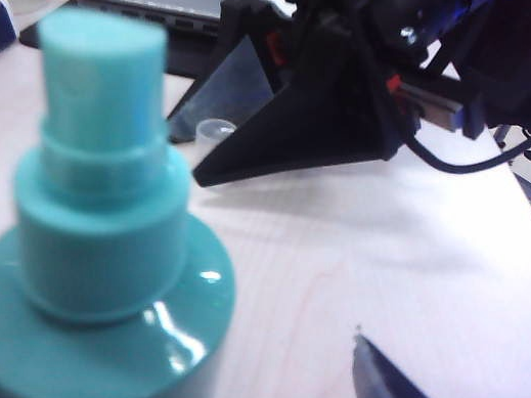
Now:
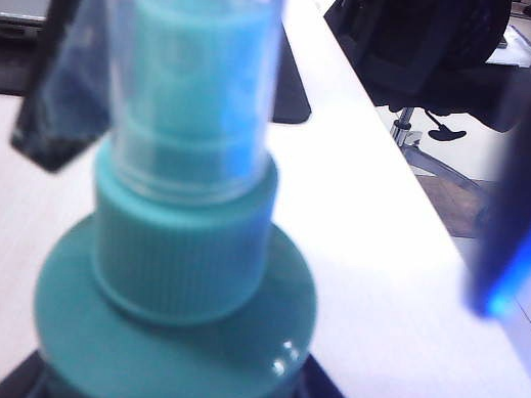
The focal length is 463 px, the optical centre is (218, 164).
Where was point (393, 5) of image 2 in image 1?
[499, 17]
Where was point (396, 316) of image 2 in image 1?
[483, 277]
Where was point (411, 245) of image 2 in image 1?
[502, 225]
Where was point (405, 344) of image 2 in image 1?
[490, 298]
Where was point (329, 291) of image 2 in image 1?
[424, 249]
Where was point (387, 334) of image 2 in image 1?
[473, 288]
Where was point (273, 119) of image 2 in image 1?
hidden
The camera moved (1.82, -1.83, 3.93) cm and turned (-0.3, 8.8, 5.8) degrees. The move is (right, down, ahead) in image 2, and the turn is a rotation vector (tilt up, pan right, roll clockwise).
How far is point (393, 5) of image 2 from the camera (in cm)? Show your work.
Same point in image 1: (499, 17)
Lens distortion: small
With the camera's turn undone = (499, 17) rotated by (0.3, -8.8, -5.8) degrees = (395, 3)
Parallax in x = 395 - 393 = 2 px, too small to triangulate
Estimated depth ≈ 100.8 cm
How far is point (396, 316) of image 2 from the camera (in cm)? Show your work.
Same point in image 1: (483, 277)
Lens distortion: small
With the camera's turn undone = (483, 277) rotated by (0.3, -8.8, -5.8) degrees = (404, 244)
Parallax in y = 244 - 316 = -72 px
Pixels from centre = 244 - 164 = 80 px
Depth = (focal length × move down - pixels from centre × move ahead) / parallax = (463 × (-1.83) - 80 × 3.93) / (-72) = (-847.29 - 314.4) / (-72) = -1161.69 / (-72) = 16.1 cm
